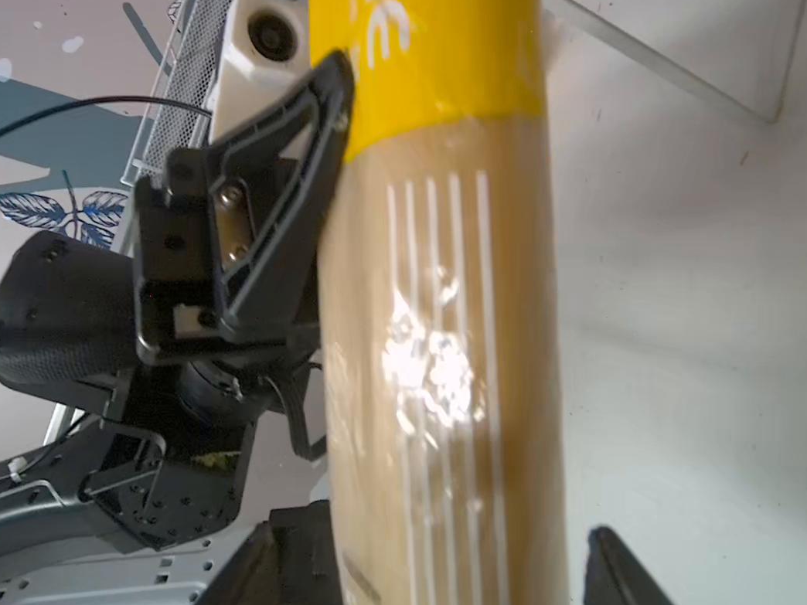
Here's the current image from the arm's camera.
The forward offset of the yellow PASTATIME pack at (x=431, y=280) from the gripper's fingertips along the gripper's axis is 2.7 centimetres.
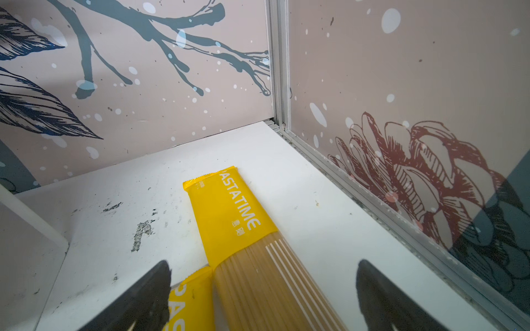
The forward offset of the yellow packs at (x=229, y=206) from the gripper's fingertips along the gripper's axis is 13.6 centimetres.
